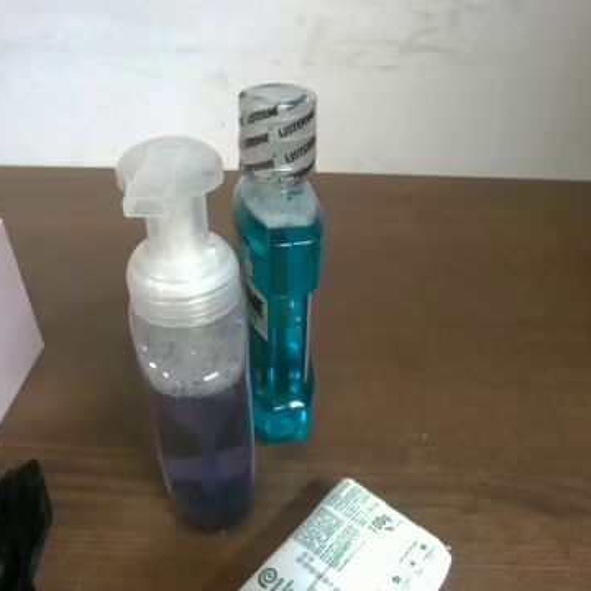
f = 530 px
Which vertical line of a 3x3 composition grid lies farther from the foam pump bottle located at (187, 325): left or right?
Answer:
right
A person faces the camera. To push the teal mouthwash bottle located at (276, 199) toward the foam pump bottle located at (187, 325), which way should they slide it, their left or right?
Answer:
right
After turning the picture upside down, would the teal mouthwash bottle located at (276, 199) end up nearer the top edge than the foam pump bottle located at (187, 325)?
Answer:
no
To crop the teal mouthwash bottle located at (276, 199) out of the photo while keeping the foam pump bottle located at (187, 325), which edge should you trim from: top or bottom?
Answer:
top
